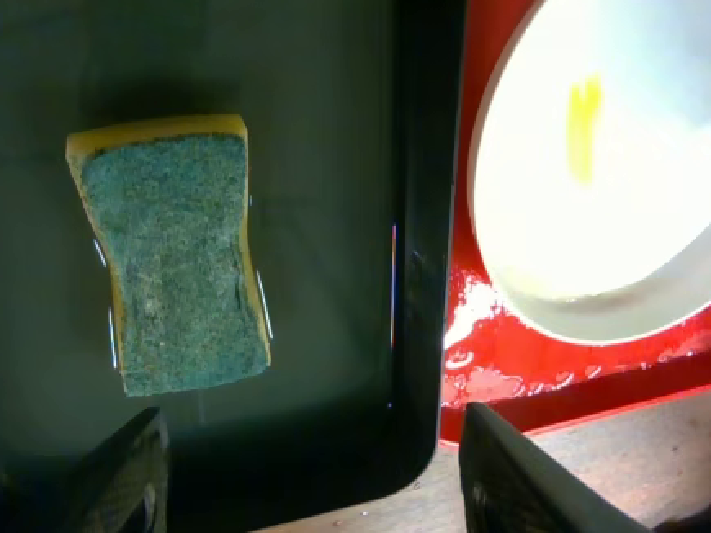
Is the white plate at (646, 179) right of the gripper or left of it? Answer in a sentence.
With respect to the fingers, the white plate at (646, 179) is located on the right.
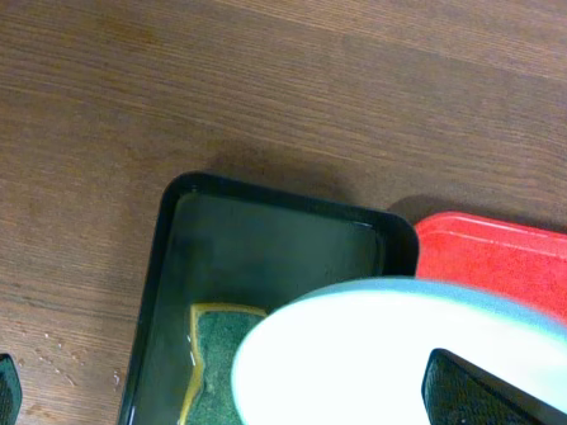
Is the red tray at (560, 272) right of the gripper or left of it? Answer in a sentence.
With respect to the fingers, the red tray at (560, 272) is located on the right.
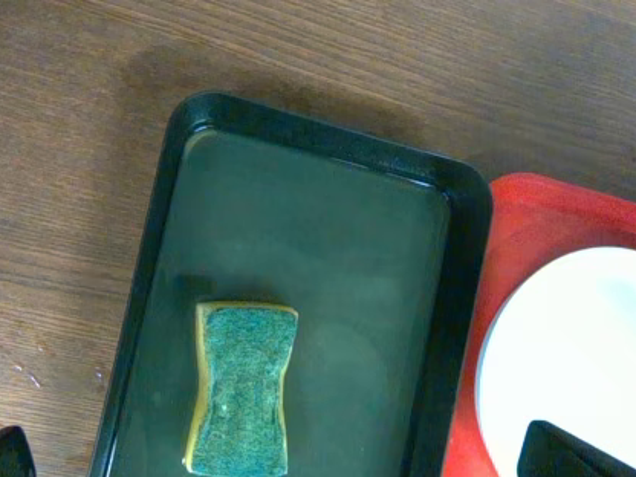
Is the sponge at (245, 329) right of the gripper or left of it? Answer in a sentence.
With respect to the fingers, the sponge at (245, 329) is located on the left.
